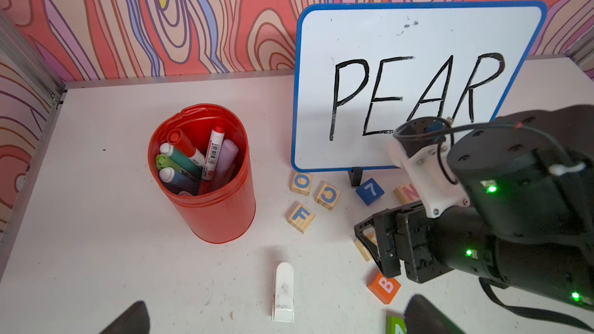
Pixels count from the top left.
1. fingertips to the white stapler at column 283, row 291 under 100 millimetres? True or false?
False
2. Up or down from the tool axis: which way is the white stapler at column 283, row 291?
Down
